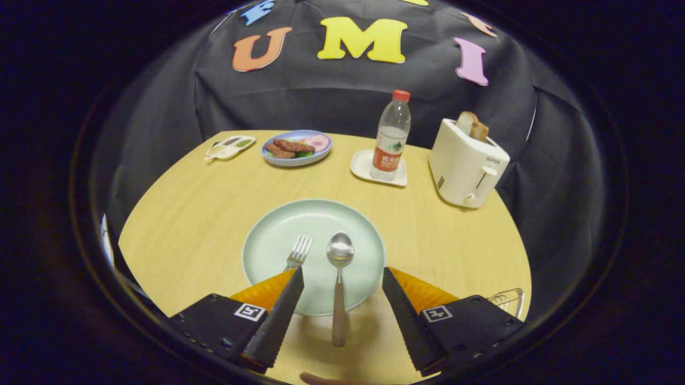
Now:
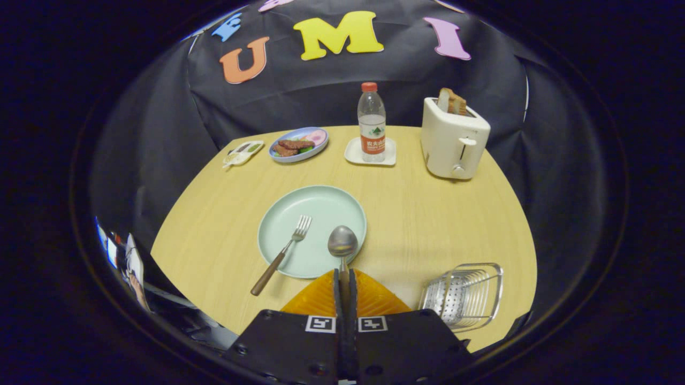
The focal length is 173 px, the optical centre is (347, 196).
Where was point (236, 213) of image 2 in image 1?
[214, 218]
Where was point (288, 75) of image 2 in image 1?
[298, 71]
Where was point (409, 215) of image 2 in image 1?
[423, 242]
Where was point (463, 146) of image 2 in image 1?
[483, 175]
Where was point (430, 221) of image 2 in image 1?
[444, 250]
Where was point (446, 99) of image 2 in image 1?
[469, 123]
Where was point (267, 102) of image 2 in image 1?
[268, 97]
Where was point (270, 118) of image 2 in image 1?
[266, 115]
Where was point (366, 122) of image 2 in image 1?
[388, 134]
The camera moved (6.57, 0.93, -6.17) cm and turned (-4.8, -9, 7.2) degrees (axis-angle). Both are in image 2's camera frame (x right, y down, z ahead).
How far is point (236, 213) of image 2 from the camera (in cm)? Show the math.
Match in image 1: (214, 218)
Lens distortion: too large to triangulate
Estimated depth ≈ 38.1 cm
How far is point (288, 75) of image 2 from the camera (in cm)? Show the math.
Match in image 1: (298, 71)
Lens distortion: too large to triangulate
Estimated depth ≈ 54.8 cm
